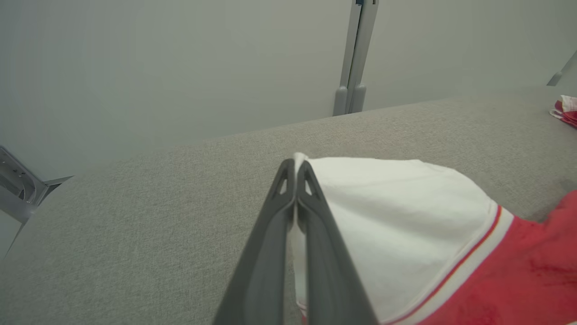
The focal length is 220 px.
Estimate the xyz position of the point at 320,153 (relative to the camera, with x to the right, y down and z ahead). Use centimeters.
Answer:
(4.4, -0.4, 29.6)

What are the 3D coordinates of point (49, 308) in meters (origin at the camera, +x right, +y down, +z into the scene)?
(-0.204, 0.130, 0.173)

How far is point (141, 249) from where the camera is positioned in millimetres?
207

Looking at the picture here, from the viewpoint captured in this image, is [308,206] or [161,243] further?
[161,243]

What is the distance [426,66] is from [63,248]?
981mm

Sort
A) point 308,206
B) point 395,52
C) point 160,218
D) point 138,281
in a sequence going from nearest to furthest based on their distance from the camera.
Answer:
point 308,206, point 138,281, point 160,218, point 395,52

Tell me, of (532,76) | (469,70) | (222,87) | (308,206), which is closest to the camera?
(308,206)

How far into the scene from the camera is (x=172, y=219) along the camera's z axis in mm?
229

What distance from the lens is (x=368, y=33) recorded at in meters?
0.630

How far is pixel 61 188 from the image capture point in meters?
0.290

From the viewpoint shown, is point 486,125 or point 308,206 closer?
point 308,206

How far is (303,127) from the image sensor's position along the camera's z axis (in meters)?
0.355

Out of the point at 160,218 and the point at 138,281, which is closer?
the point at 138,281

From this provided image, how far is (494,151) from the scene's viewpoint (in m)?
0.291

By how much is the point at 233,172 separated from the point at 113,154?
1.990 feet

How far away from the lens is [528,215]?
0.218 meters

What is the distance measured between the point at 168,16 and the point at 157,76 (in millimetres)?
148

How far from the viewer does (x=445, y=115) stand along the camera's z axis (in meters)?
0.370

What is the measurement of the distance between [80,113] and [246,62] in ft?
1.509

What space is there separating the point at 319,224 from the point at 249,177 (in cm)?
20.4

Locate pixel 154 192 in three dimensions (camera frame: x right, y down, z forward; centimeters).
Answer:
(-15.7, 4.2, 25.8)

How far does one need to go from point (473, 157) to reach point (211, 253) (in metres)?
0.338

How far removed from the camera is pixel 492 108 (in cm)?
38.9
